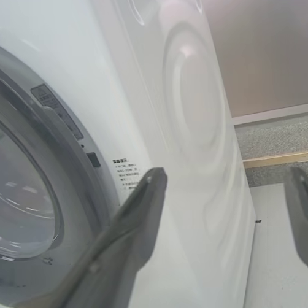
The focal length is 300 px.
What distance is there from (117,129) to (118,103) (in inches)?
1.35

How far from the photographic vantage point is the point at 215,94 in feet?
2.14

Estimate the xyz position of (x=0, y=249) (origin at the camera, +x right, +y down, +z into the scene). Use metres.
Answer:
(-0.261, 0.165, 0.607)

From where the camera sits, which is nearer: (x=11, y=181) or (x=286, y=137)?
(x=11, y=181)

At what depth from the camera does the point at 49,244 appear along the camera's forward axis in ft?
1.84

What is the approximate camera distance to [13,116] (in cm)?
39.3

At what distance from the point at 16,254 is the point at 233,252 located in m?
0.40

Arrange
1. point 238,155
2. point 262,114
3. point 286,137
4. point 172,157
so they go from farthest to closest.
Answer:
point 262,114
point 286,137
point 238,155
point 172,157

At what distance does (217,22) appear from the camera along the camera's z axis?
113.5 centimetres

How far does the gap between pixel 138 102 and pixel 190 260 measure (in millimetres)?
246

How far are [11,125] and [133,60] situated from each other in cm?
16.7

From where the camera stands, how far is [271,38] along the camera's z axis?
1.09 m

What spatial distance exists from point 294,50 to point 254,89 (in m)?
0.22

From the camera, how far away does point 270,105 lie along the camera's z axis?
3.986ft

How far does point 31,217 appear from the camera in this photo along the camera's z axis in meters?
0.59

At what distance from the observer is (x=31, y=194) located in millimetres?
556

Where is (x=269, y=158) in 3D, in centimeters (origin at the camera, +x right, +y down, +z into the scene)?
(39.1, 1.7, 98.6)

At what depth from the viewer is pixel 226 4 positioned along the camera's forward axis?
1.10 m

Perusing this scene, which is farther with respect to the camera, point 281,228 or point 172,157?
point 281,228

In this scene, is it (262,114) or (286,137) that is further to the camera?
(262,114)

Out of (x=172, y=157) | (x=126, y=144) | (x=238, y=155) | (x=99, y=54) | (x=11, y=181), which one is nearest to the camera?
(x=99, y=54)

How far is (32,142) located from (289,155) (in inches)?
32.14

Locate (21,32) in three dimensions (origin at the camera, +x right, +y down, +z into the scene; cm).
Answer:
(-15.2, -14.2, 38.1)
